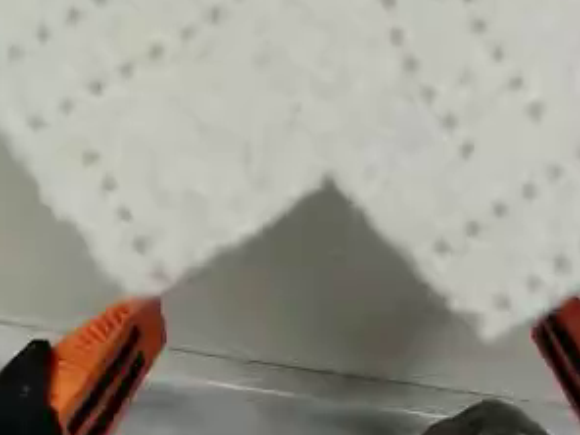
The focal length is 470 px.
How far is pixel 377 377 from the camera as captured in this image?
0.39m

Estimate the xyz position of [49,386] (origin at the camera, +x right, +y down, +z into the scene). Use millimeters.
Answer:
(-62, 44, 133)

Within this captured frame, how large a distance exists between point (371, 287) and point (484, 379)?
135 mm

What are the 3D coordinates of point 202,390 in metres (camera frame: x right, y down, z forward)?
(-0.068, 0.139, 0.396)

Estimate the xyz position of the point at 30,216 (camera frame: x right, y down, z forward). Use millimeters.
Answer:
(-176, -1, 344)

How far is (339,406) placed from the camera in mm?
380

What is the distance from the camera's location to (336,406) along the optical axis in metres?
0.38

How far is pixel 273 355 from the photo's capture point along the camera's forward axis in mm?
394

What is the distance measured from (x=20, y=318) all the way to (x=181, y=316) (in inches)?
5.60

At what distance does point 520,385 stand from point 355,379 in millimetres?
133

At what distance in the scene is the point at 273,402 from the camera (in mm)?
391

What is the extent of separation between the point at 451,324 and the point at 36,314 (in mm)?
332

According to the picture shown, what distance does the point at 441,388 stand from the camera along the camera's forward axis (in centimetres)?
38.3

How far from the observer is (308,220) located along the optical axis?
0.987 ft

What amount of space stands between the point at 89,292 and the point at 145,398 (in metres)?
0.10

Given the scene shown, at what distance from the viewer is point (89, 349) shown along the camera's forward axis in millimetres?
148

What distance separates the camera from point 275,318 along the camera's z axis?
0.36 m
